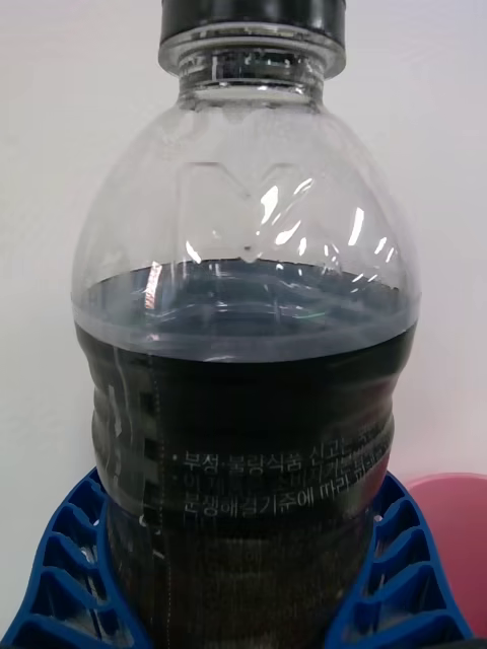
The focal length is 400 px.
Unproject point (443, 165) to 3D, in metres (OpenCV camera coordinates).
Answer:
(0.118, -0.094, 0.231)

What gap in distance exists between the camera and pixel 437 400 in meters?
0.267

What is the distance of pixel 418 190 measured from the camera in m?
0.232

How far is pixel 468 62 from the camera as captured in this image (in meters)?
0.229

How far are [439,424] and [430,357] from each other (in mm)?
54

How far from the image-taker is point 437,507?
283 mm

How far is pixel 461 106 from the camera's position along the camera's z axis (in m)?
0.229

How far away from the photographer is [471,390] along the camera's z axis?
0.910 feet

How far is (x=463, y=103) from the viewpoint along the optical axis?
0.752 feet

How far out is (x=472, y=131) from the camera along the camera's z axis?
23.1 centimetres

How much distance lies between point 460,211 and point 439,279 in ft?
0.137

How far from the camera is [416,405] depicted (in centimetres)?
26.1

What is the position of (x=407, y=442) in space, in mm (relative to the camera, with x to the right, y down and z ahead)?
(111, 78, 267)

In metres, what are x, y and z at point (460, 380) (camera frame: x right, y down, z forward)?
(0.149, 0.037, 0.270)
